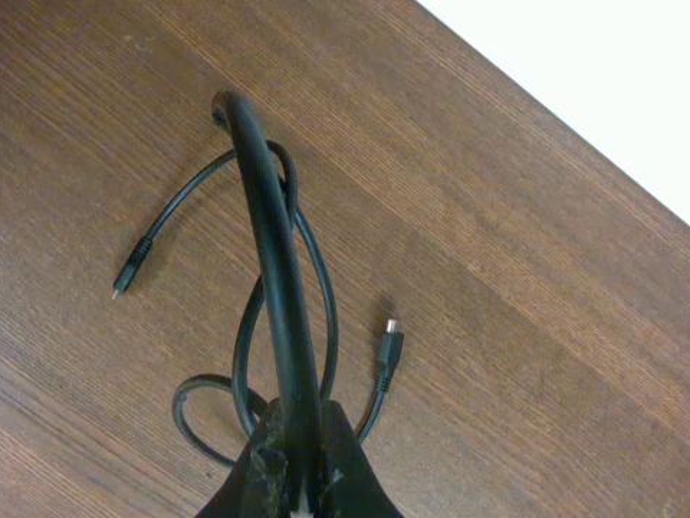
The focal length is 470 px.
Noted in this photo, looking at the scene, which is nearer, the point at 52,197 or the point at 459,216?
the point at 52,197

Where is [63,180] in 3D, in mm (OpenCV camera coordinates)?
(-195, -54, 310)

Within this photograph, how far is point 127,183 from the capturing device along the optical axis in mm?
319

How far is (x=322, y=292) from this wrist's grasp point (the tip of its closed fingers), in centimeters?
24.3

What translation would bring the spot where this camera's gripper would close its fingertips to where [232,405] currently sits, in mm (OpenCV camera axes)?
(-71, 67, 223)

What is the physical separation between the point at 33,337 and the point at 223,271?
0.133 m

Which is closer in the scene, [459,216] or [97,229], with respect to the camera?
[97,229]

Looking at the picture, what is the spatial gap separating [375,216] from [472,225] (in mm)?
76

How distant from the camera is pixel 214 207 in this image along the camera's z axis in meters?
0.329

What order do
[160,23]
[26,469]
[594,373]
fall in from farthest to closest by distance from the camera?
1. [594,373]
2. [160,23]
3. [26,469]

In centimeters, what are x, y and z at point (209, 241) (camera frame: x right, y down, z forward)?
(-9.7, -1.3, 32.6)

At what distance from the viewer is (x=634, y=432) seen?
37.4cm

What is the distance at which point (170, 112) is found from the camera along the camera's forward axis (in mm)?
329

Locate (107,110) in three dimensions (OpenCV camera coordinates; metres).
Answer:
(-0.170, -0.106, 0.321)

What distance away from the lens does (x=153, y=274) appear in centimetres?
31.6

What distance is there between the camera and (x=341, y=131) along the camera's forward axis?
0.352 metres

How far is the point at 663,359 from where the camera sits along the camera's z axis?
15.12 inches

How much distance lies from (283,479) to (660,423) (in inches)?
16.40

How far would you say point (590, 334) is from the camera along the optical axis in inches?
14.74

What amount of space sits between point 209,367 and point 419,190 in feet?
0.659

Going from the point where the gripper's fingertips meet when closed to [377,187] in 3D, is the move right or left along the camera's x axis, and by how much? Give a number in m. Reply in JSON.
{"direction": "right", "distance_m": 0.031}

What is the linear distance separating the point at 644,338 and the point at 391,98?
0.904 ft

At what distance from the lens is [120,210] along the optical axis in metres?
0.316

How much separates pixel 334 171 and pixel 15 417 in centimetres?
27.5

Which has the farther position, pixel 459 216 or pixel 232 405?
pixel 459 216

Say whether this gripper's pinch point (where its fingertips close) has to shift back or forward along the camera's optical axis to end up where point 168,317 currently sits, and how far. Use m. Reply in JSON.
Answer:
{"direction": "forward", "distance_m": 0.221}

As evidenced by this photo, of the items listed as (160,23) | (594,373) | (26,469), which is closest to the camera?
(26,469)
